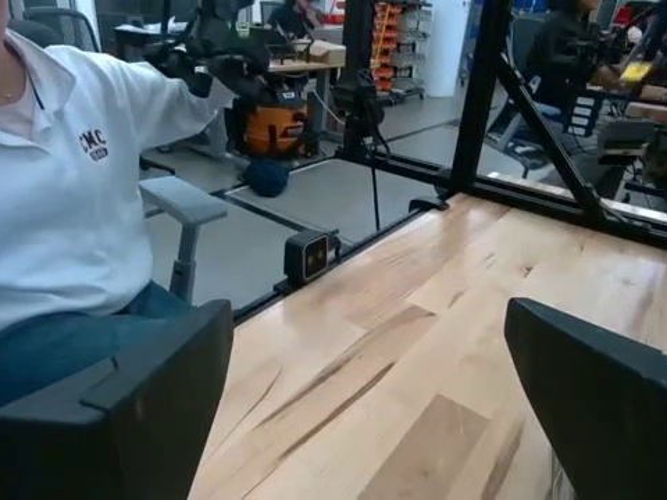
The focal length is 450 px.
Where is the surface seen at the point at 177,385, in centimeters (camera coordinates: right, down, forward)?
(-2.6, 2.3, 7.6)

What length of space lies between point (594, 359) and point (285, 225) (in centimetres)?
268.5

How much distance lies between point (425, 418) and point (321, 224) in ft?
8.023

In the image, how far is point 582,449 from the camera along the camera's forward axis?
0.266 ft

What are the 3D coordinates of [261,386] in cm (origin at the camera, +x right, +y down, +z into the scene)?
(-6.1, 11.6, 38.1)

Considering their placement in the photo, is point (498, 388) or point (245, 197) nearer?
point (498, 388)

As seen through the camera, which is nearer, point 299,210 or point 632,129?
point 632,129

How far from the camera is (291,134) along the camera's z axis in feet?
11.920

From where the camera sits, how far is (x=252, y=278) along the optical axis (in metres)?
2.174

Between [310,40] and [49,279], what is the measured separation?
3.569 metres

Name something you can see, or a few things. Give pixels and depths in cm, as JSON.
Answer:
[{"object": "white shirt", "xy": [13, 167], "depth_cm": 49.2}]

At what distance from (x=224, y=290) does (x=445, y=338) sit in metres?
1.714

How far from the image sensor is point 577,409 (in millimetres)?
82

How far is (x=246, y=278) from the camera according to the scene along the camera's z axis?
217.2 cm

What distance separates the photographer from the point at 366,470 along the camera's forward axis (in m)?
0.318

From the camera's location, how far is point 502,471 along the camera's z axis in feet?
1.063

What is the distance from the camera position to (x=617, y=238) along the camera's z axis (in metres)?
0.710

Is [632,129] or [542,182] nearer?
[632,129]
